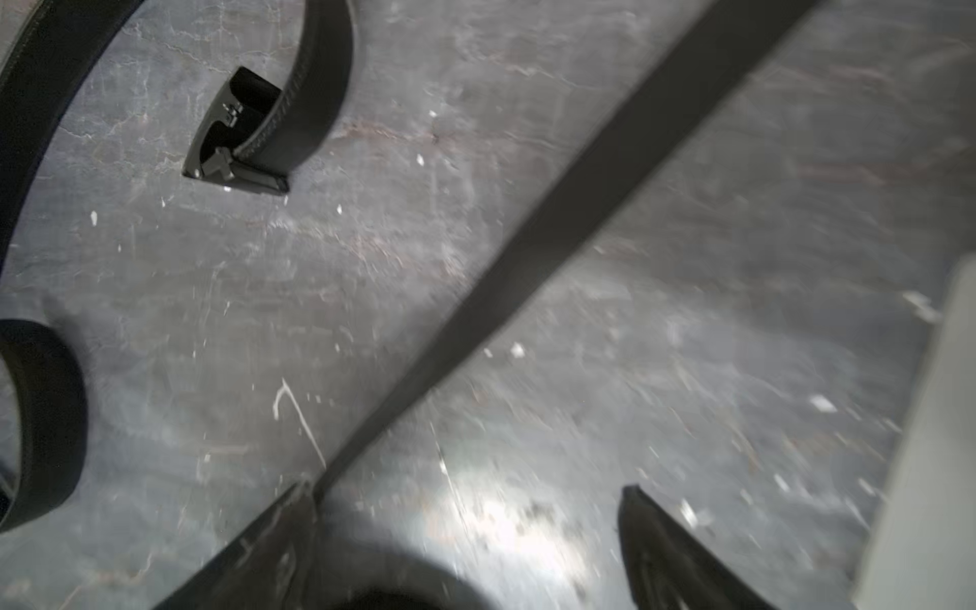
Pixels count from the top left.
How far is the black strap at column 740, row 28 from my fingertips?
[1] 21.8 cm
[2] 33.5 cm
1
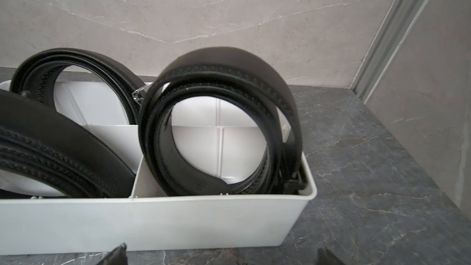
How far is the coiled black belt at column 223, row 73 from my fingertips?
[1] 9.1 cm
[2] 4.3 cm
1
